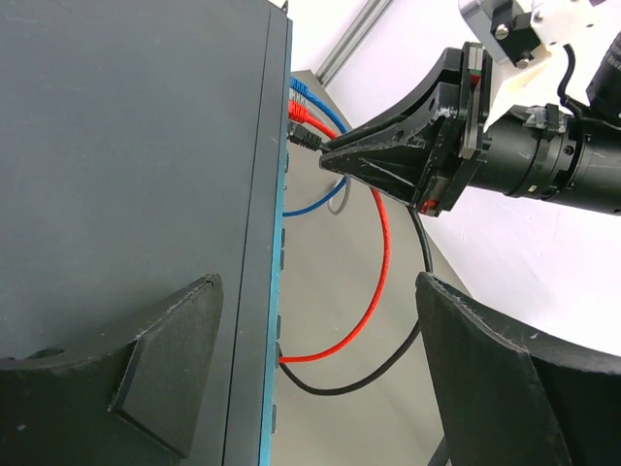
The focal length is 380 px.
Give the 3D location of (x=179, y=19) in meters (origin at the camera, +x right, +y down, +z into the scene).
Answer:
(-0.080, -0.126, 0.222)

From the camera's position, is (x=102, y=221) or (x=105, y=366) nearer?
(x=105, y=366)

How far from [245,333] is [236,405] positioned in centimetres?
3.0

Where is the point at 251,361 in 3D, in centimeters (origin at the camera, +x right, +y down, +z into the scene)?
(-2.8, 5.6, 16.5)

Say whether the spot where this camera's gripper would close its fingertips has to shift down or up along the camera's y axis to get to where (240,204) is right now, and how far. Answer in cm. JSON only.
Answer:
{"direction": "up", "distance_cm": 3.4}

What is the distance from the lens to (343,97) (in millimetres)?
893

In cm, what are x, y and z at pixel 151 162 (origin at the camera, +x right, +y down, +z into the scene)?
(-7.6, -3.3, 17.4)

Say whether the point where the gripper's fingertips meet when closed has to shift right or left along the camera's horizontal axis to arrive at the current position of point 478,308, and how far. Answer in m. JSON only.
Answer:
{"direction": "right", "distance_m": 0.044}

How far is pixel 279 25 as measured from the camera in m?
0.285

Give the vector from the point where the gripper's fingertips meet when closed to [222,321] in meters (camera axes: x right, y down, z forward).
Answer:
(-0.041, 0.019, 0.015)

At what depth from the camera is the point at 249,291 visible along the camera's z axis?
0.585ft

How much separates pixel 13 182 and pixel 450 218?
2.618 feet

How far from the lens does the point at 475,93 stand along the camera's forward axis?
8.54 inches

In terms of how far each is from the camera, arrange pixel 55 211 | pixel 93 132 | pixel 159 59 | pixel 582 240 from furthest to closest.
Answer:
pixel 582 240 → pixel 159 59 → pixel 93 132 → pixel 55 211

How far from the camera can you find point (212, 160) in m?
0.196

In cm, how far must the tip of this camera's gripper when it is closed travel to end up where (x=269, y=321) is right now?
4.2

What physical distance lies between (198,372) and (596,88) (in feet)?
0.843

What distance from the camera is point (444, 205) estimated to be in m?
0.269

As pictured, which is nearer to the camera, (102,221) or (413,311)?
(102,221)

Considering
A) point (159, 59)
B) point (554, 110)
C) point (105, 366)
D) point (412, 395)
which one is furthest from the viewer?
point (412, 395)

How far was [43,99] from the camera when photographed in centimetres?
15.5

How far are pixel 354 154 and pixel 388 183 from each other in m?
0.034

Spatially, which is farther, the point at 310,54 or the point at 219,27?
the point at 310,54

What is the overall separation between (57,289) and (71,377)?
0.088m

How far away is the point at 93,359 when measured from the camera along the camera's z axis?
69 mm

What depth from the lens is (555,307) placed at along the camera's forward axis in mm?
751

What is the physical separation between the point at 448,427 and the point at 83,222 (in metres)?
0.148
